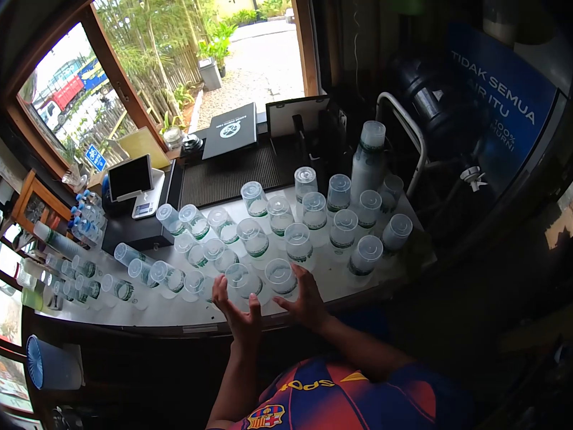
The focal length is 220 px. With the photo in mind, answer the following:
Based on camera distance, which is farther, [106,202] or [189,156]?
[189,156]

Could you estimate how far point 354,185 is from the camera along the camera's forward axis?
2.007 feet

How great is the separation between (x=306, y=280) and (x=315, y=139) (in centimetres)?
53.0

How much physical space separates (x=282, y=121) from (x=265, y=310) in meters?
0.608

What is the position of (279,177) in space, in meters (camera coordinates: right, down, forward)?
(-0.029, -0.148, 0.860)

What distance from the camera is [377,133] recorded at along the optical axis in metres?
0.470

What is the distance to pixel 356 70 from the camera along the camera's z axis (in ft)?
2.112

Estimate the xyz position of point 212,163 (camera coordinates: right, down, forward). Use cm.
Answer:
(-30.8, -21.4, 87.0)

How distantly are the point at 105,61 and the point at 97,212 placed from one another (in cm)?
63.1

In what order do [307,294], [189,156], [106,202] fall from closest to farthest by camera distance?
[307,294]
[106,202]
[189,156]

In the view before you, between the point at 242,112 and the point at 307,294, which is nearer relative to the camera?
the point at 307,294

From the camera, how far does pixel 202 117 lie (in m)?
3.149

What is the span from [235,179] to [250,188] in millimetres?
304

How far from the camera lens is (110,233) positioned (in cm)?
69.4

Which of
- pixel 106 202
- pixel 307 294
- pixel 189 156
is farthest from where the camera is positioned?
pixel 189 156

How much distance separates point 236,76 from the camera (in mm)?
3905

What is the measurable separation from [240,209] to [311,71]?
595 millimetres

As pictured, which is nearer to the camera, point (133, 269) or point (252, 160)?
point (133, 269)

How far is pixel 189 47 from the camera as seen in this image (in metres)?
3.090

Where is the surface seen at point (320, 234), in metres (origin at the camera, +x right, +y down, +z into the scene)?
(0.099, 0.057, 0.642)

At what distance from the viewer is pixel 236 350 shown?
15.71 inches

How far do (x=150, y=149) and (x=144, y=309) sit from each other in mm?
601

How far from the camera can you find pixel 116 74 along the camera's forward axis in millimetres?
529
